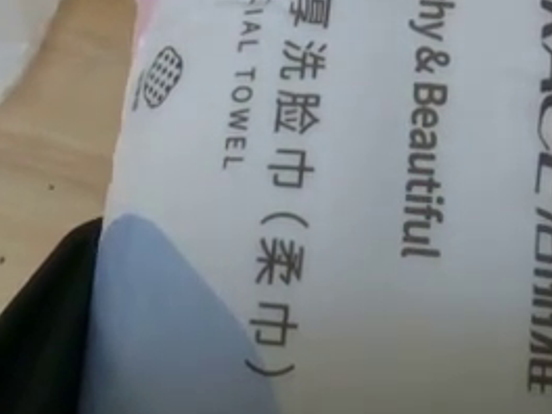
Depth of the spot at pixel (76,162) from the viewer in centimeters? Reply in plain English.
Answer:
That's 43.0 centimeters.
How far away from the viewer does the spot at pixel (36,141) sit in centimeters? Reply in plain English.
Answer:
It's roughly 44.3 centimeters from the lens.
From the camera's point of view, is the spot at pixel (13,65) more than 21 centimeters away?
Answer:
yes
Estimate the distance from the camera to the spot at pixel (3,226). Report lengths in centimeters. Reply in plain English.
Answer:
I'd say 40.1 centimeters.
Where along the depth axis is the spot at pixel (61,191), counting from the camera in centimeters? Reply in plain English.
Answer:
41.5 centimeters, roughly.
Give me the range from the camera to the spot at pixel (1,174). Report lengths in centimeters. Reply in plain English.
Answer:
It's roughly 42.8 centimeters from the lens.
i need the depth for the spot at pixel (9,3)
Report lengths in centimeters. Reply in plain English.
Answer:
Its depth is about 44.0 centimeters.
